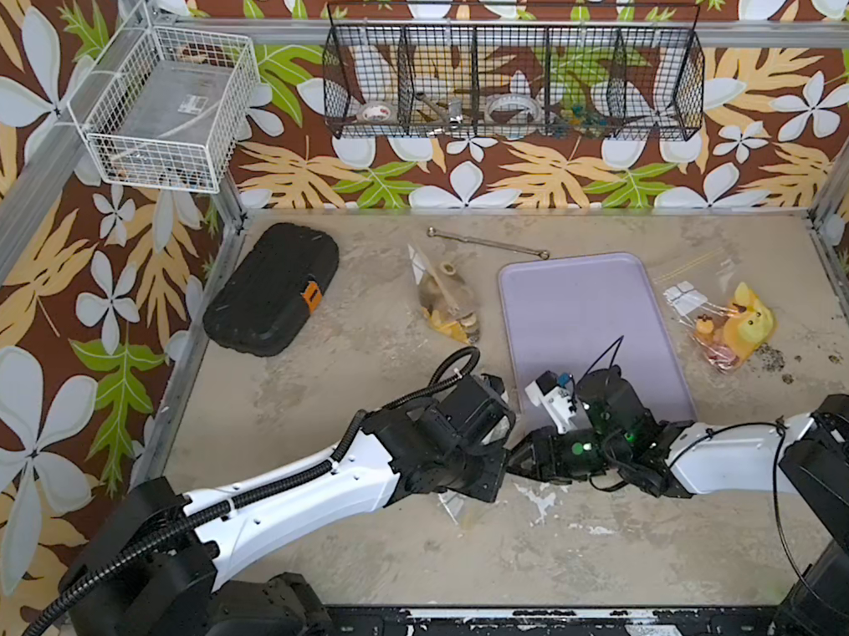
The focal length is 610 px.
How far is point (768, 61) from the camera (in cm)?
101.6
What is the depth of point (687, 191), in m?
1.235
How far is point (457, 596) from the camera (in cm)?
80.1
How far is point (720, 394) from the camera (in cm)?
98.2
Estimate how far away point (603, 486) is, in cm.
77.4
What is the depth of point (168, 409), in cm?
101.7
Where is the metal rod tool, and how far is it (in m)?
(433, 231), 1.200 m
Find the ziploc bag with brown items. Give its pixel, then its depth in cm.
(446, 297), 91.9 cm
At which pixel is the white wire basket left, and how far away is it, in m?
(167, 107), 0.871 m
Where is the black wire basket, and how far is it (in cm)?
(478, 71), 99.0 cm
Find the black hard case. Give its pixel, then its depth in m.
(280, 280), 1.048 m
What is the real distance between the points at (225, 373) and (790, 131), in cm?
108.1
